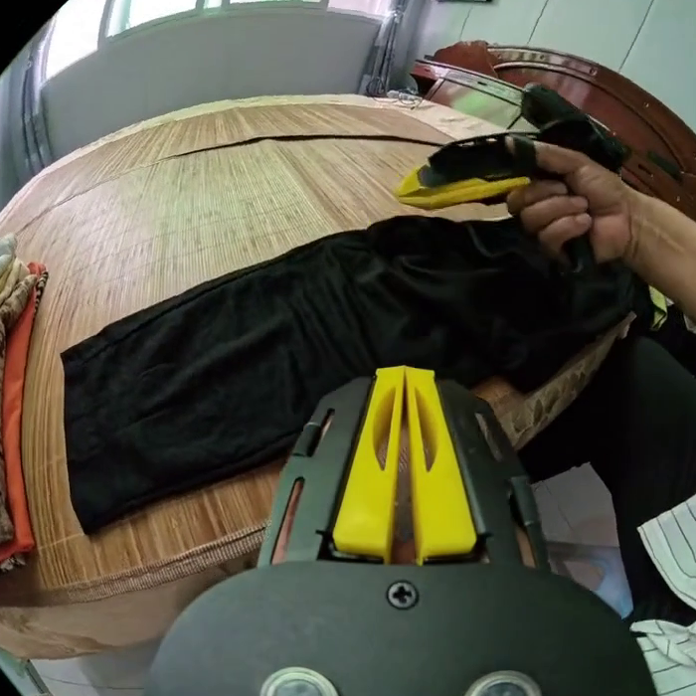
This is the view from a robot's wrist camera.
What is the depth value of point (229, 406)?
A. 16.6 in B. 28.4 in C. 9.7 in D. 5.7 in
C.

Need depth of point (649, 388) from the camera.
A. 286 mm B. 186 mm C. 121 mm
A.

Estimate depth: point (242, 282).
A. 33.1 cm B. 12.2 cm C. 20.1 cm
A.

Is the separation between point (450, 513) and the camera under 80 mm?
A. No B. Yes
B.

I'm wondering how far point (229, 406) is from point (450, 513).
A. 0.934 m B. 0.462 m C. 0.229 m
C.

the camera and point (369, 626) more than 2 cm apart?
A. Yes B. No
A.

